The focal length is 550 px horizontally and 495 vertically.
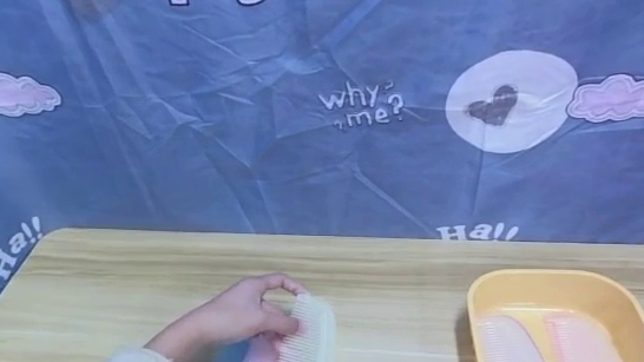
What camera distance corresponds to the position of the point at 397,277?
64.7cm

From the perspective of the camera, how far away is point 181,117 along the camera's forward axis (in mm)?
595

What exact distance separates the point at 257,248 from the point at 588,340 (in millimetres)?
394

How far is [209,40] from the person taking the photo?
0.529 meters

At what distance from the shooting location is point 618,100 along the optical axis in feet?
1.773

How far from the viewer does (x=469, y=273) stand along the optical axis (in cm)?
65.0

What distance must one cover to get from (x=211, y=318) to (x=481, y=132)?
345 mm

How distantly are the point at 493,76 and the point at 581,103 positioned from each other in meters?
0.100

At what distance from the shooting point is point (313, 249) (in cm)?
69.3

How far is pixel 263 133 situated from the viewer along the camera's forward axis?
60.6cm

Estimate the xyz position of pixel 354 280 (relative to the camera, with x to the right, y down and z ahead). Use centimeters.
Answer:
(3.8, 13.2, 64.2)

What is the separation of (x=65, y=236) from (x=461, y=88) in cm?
53.7

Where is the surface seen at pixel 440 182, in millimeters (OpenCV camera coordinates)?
(137, 3, 634)

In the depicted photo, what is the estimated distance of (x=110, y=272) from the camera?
0.662 meters

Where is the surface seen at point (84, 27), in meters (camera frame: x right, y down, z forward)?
(-0.222, -0.159, 0.522)

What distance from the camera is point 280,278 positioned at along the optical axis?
0.555 m
